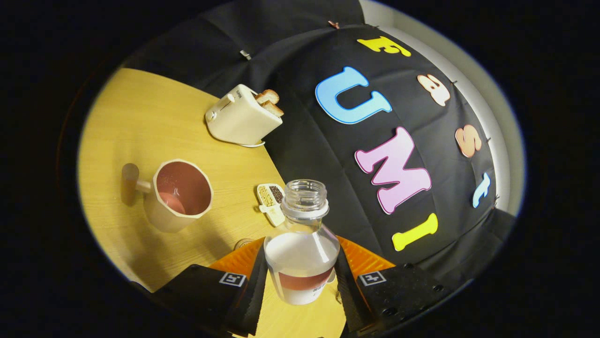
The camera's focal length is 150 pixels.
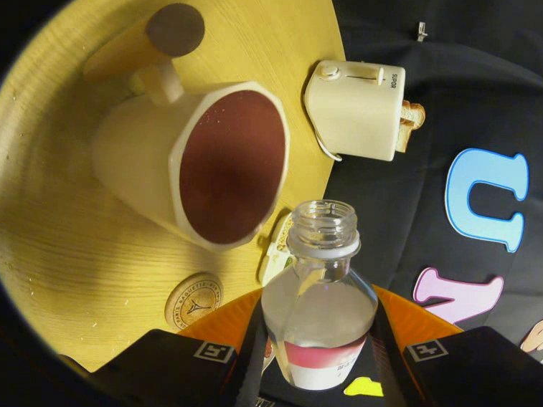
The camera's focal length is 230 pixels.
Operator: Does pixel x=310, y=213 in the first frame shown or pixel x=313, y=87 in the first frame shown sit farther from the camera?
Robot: pixel x=313, y=87 in the first frame shown
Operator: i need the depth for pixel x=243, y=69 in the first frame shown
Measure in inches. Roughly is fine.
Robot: 27 inches
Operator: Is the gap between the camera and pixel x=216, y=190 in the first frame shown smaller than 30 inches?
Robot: yes
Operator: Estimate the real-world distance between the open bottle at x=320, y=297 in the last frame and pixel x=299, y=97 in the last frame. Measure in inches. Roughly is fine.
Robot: 14 inches
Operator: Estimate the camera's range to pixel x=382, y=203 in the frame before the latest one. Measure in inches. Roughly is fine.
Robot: 23 inches
